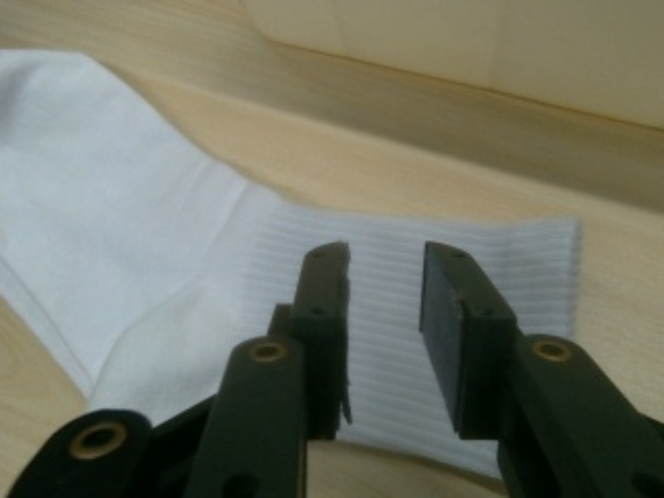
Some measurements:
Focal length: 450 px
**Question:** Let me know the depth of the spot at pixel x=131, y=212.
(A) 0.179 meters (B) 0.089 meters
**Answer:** A

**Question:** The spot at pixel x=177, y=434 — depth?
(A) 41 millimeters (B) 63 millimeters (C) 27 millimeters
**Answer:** B

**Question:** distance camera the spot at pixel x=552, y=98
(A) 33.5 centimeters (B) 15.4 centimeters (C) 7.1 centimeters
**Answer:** B

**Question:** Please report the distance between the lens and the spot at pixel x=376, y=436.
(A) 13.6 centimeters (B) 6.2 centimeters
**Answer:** A

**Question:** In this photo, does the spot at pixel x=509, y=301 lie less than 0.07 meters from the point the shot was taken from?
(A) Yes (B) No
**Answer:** B

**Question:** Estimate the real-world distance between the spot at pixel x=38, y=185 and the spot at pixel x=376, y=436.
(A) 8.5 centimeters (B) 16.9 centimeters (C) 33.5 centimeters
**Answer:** B

